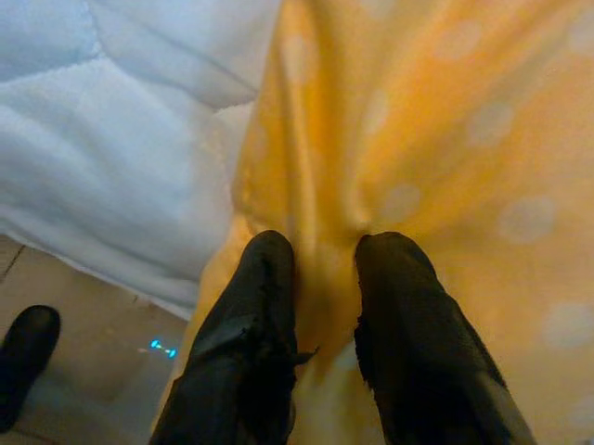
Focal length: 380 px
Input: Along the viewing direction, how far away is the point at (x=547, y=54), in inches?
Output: 3.1 in
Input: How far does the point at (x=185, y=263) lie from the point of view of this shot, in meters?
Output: 0.133 m
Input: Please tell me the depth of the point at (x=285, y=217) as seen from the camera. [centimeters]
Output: 10.4 cm
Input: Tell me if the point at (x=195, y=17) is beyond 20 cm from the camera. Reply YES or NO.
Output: NO
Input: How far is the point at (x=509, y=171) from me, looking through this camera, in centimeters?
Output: 8.7 cm
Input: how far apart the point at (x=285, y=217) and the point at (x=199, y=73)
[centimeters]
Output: 4.8 cm
